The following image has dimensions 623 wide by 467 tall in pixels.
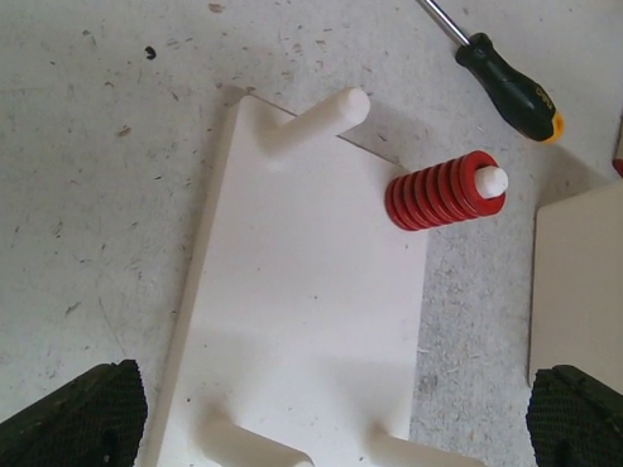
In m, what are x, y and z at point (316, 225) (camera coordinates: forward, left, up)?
(0.224, -0.003, 0.004)

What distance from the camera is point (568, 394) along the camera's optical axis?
0.277 ft

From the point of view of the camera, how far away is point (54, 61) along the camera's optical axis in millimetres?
187

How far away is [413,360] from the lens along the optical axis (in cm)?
24.5

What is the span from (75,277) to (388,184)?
148 mm

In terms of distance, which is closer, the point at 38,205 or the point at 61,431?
the point at 61,431

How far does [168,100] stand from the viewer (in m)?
0.209

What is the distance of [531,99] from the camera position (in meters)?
0.323

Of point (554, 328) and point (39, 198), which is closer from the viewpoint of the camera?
point (39, 198)

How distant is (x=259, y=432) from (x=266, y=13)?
0.193m

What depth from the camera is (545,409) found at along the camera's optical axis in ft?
0.312

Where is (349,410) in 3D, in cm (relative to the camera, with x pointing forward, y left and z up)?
(21.9, -1.7, -7.9)

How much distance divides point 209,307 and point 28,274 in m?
0.062

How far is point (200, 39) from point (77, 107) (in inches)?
2.51

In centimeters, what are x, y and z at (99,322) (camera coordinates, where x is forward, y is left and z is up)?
(18.3, 7.7, -3.2)

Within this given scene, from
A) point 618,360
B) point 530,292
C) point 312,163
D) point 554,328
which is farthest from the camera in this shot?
point 530,292

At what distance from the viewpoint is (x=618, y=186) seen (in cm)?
29.5

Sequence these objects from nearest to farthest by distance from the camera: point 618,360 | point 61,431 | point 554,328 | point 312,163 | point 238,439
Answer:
point 61,431
point 238,439
point 312,163
point 618,360
point 554,328

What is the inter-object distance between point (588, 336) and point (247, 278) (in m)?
0.213

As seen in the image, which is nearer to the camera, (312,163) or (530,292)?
(312,163)

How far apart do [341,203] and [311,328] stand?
0.197 ft

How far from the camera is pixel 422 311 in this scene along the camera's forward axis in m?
0.274

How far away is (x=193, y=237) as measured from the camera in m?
0.207
